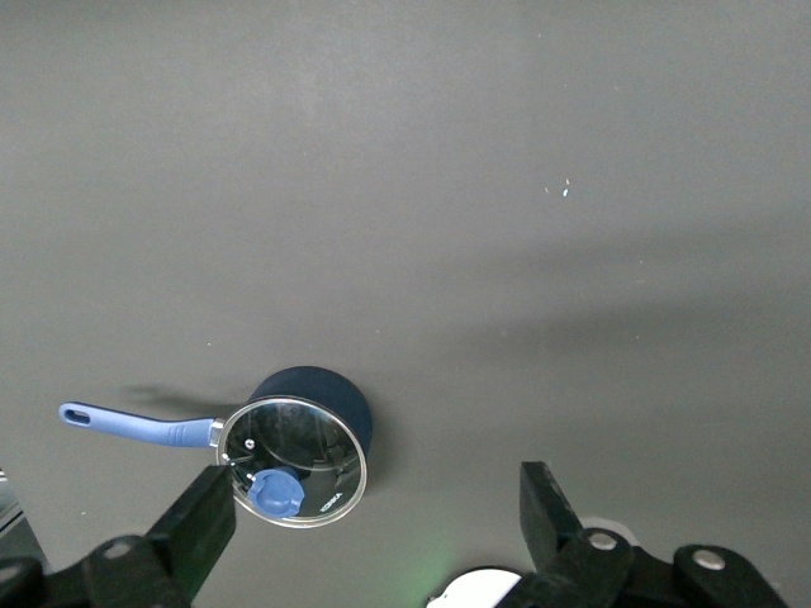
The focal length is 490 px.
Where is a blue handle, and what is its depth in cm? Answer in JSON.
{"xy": [184, 433], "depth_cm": 54.9}
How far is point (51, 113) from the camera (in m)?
0.522
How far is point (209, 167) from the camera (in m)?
0.526
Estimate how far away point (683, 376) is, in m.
0.555
